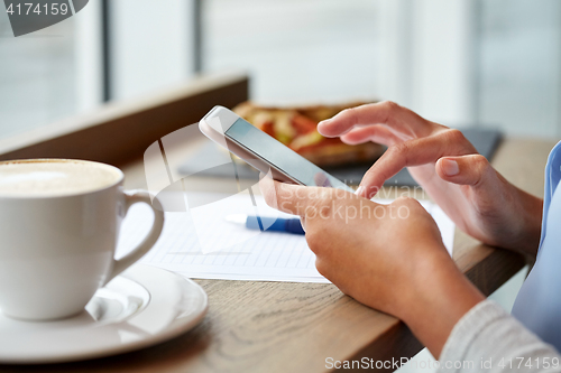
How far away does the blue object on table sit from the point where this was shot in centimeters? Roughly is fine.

75

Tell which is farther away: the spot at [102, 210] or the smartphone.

smartphone

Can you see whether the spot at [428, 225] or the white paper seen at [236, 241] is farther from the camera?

white paper seen at [236, 241]

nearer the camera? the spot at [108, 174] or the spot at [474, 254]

spot at [108, 174]

